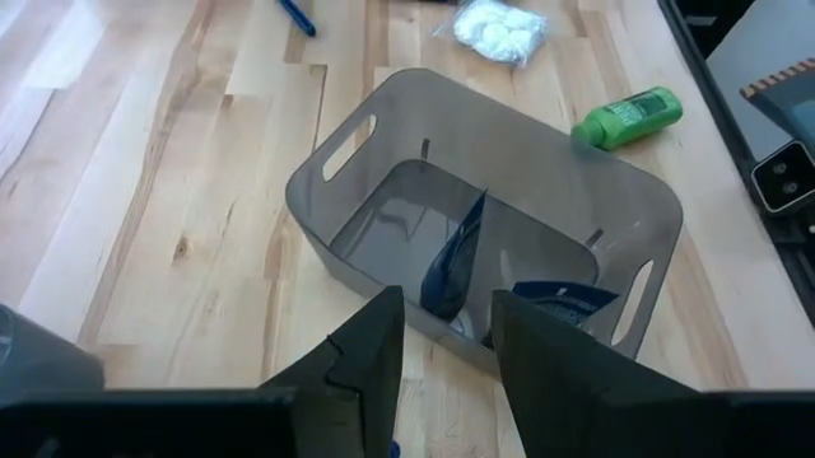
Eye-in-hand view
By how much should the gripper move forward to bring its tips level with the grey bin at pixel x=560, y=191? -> That'd be 7.2 inches.
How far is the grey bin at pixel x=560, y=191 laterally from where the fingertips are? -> 3.7 inches right.
